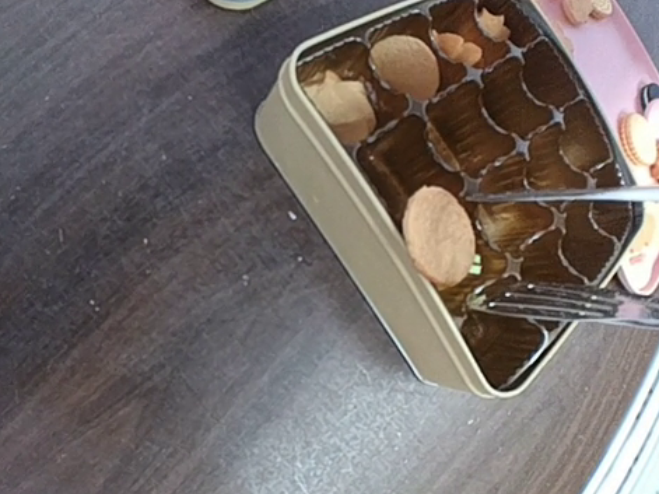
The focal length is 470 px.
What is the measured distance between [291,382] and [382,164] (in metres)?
0.11

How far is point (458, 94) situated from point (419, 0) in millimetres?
52

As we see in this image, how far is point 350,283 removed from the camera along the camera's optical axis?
0.777 ft

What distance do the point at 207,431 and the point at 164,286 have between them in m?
0.07

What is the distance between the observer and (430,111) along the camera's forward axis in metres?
0.23

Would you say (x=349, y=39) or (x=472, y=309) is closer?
(x=349, y=39)

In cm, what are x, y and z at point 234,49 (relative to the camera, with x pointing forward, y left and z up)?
(23.2, 4.9, 10.5)

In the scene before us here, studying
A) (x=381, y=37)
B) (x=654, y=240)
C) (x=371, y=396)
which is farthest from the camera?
(x=654, y=240)

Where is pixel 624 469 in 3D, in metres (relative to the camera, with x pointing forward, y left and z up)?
(0.308, -0.248, -0.175)

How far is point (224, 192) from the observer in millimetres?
220

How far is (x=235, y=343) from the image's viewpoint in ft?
0.69

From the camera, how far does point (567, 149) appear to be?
0.24 metres

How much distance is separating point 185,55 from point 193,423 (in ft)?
0.60

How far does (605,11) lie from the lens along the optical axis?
359 mm

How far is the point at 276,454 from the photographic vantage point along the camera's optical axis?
0.21m

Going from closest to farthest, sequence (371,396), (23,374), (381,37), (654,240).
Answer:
(23,374) → (381,37) → (371,396) → (654,240)

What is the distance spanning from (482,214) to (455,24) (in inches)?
4.16

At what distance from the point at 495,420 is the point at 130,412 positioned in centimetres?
20.6

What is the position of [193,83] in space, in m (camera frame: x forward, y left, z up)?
(0.222, 0.067, 0.083)

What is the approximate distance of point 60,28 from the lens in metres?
0.20

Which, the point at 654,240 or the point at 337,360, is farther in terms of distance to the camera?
the point at 654,240

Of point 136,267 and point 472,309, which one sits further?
point 472,309

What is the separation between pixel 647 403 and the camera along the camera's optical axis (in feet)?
1.07
